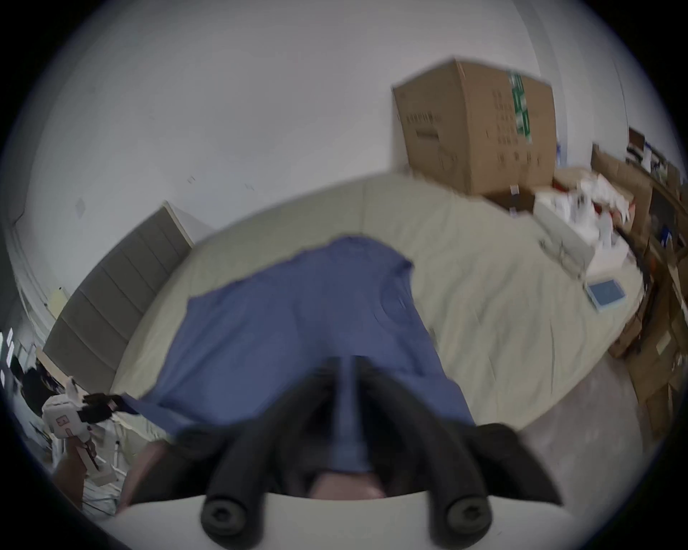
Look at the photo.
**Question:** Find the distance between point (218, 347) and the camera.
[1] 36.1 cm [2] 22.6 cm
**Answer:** 1

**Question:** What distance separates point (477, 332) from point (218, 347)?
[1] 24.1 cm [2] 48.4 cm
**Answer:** 2

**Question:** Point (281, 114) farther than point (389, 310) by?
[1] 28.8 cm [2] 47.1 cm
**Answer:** 2

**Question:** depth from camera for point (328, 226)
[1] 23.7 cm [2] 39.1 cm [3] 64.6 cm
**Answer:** 3

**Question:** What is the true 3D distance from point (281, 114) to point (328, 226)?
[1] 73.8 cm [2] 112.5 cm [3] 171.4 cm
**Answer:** 1

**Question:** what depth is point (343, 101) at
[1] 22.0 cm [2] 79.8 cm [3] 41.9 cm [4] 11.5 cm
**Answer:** 2

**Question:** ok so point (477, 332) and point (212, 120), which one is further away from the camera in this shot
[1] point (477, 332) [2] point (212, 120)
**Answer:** 2

